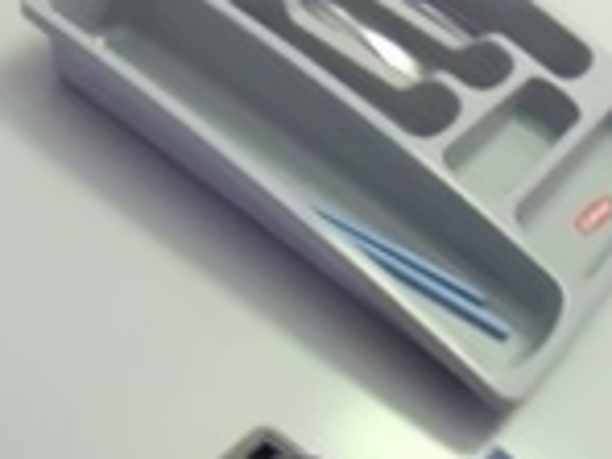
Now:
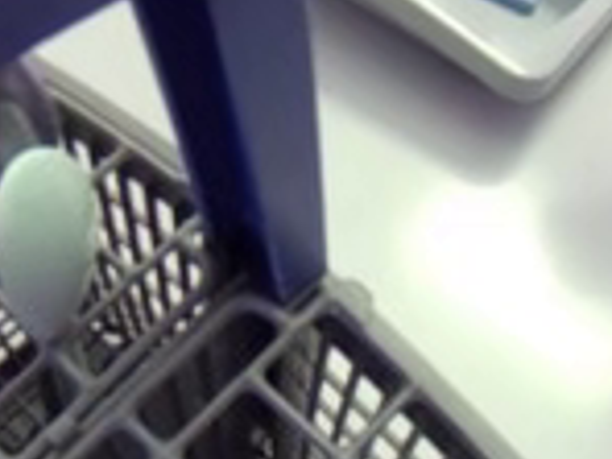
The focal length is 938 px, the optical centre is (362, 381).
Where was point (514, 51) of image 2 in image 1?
[498, 375]
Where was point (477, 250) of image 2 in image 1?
out of view
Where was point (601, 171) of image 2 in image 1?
out of view
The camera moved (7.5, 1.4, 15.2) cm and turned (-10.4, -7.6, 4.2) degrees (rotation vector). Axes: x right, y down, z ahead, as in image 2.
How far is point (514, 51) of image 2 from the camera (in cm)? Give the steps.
Same point in image 1: (498, 375)
Lens distortion: too large to triangulate
Depth ≈ 27.7 cm
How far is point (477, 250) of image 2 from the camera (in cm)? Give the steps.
Same point in image 1: out of view, so can't triangulate
Depth ≈ 28.8 cm
